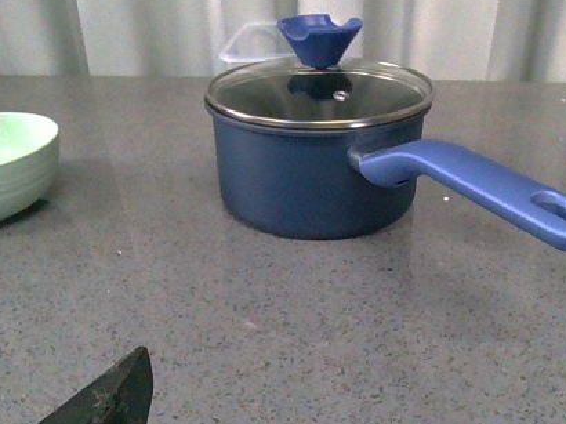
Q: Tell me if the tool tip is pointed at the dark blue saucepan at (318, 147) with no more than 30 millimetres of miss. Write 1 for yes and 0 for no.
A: 0
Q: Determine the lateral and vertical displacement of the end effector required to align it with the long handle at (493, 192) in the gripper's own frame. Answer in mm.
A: 70 millimetres to the right and 36 millimetres down
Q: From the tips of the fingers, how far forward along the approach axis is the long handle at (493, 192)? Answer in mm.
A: Approx. 151 millimetres
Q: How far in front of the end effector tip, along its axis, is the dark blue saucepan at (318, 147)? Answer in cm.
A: Approx. 25.8 centimetres
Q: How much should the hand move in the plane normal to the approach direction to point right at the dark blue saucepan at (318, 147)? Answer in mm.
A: 11 millimetres to the left and 55 millimetres down
